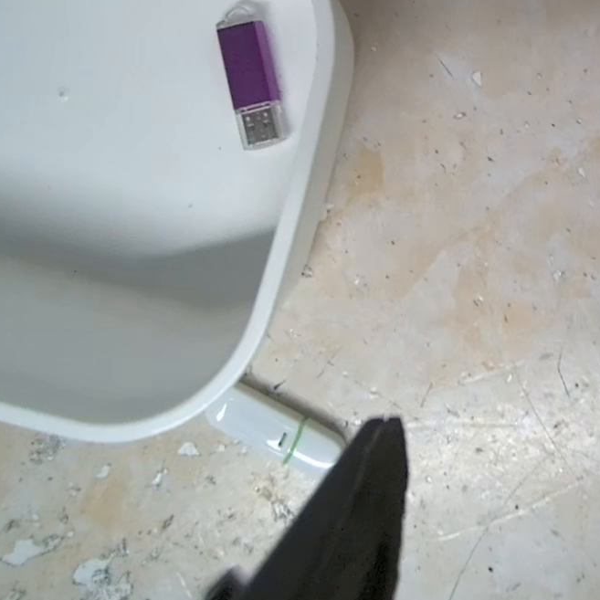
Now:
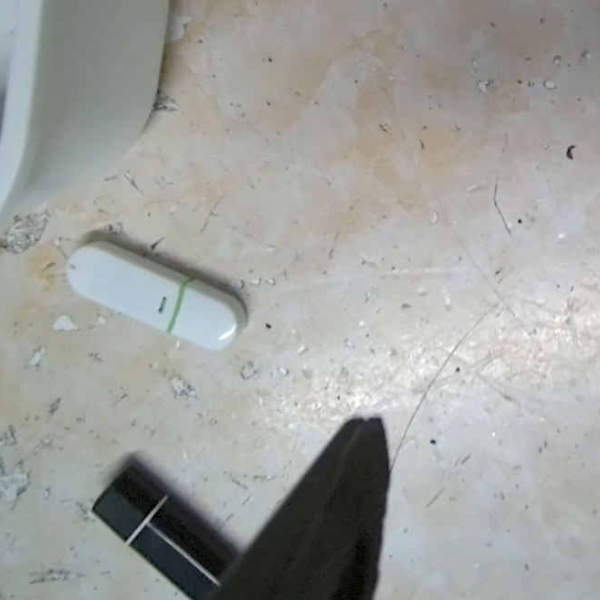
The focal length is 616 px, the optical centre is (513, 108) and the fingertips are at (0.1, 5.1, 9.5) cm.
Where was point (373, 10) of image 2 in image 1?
[478, 211]
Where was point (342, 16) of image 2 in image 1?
[453, 214]
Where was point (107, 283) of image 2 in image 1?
[234, 416]
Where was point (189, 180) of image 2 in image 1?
[314, 334]
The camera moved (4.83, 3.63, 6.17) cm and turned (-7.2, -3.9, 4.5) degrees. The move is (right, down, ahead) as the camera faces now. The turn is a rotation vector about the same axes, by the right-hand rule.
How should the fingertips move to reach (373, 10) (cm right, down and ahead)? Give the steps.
In image 1: (478, 211)
Lens distortion: small
With the camera's turn undone = (478, 211) rotated by (7.2, 3.9, -4.5) degrees = (525, 133)
Disparity in x = 525 − 373 = 152 px
Pixels from centre = 525 − 513 = 12 px
Depth = (focal length × move right − pixels from centre × move ahead) ÷ disparity = (616 × 4.83 − 12 × 6.17) ÷ 152 = (2975.28 − 74.04) ÷ 152 = 2901.24 ÷ 152 = 19.1 cm
Right of the camera ≈ -4.3 cm
Down from the camera ≈ -2.8 cm
Offset = (right, down, depth) − fingertips = (-4.3, -2.8, 19.1) − (0.1, 5.1, 9.5) = (-4.4, -7.9, 9.6) cm
Between the fingers? no
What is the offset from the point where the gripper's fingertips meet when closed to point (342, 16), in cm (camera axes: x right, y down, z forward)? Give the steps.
In image 1: (453, 214)
Lens distortion: small
With the camera's turn undone = (453, 214) rotated by (7.2, 3.9, -4.5) degrees = (501, 138)
Disparity in x = 501 − 342 = 159 px
Pixels from centre = 501 − 513 = -12 px
Depth = (focal length × move right − pixels from centre × move ahead) ÷ disparity = (616 × 4.83 − (-12) × 6.17) ÷ 159 = (2975.28 − (-74.04)) ÷ 159 = 3049.32 ÷ 159 = 19.2 cm
Right of the camera ≈ -5.3 cm
Down from the camera ≈ -2.7 cm
Offset = (right, down, depth) − fingertips = (-5.3, -2.7, 19.2) − (0.1, 5.1, 9.5) = (-5.4, -7.8, 9.7) cm
Between the fingers? no
